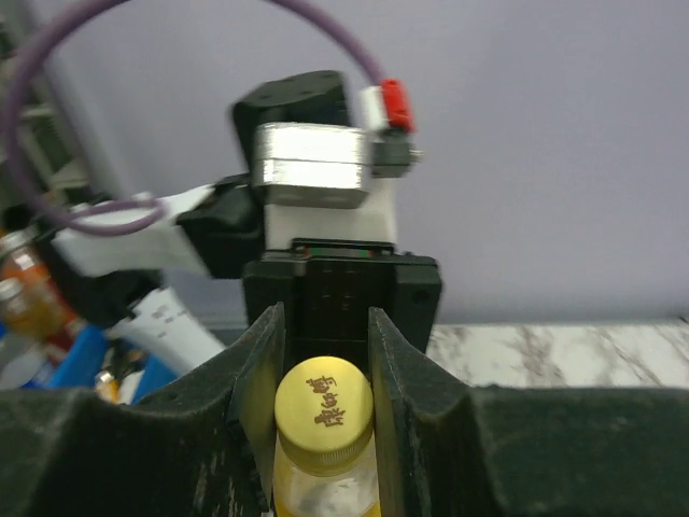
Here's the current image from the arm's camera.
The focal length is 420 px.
Length of the straight line joining the spot at (537,268) and the spot at (626,83) (mm)?
321 millimeters
Quick one: depth of the spot at (523,278) (mm)?
765 millimeters
How much distance separates the camera from the spot at (537,268) (mm)?
749 millimeters
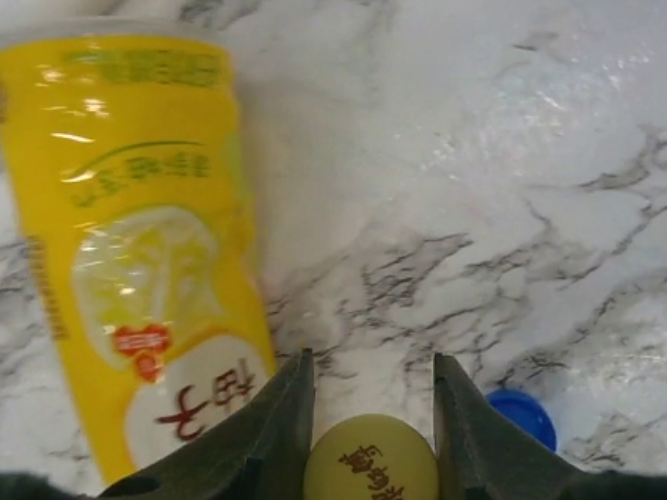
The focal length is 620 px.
Length of the straight line joining the spot at (308,428) and the spot at (102,66) (mm)?
99 millimeters
Quick one: depth of the spot at (167,102) (mm)?
164 millimeters
How much distance separates the camera from the spot at (644,376) (mm)?
191 millimeters
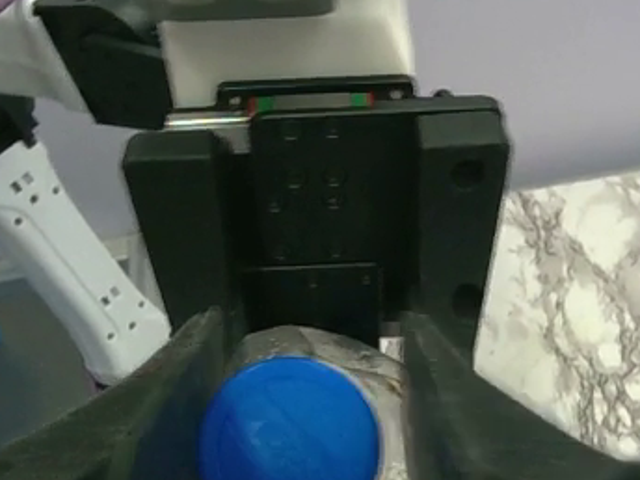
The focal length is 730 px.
Length of the straight line joining the spot at (289,400) and the spot at (350,160) (mm)?
75 millimeters
Quick one: depth of the spot at (289,400) (mm)?
119 millimeters
How much distance separates the camera from the spot at (495,86) (mm)?
820 millimeters
